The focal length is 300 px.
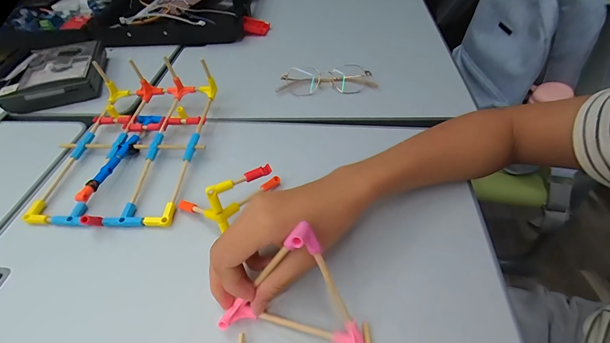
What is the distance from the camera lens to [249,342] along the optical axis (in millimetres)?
242

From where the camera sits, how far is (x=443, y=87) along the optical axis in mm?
723

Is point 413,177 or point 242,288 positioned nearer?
point 242,288

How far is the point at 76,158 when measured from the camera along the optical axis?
0.382 m

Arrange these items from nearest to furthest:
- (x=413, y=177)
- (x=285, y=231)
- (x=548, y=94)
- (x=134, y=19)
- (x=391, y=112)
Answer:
(x=285, y=231)
(x=413, y=177)
(x=548, y=94)
(x=134, y=19)
(x=391, y=112)

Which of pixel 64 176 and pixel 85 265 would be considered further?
pixel 64 176

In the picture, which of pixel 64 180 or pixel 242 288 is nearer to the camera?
pixel 242 288

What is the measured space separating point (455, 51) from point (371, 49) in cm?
24.6

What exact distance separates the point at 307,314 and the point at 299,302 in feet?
0.037

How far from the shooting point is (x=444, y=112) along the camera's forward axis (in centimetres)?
80.1

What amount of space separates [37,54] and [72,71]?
0.107 m

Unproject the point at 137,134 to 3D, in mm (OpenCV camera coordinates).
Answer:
(-220, -48, 403)

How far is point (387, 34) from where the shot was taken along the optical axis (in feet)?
2.633

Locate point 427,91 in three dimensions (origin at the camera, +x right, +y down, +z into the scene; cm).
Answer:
(30.6, -19.9, 75.3)

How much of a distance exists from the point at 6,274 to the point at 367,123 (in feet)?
1.371

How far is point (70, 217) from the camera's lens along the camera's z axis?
1.055 ft

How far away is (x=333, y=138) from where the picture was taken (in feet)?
1.373

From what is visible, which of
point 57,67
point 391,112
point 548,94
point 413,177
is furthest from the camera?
point 391,112

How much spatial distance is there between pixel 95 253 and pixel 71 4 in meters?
0.650

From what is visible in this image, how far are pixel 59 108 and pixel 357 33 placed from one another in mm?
753

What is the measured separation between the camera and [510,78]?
0.566m

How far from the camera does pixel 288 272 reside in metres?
0.235

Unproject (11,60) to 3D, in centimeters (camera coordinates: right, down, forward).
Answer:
(-48.6, -18.3, 50.9)
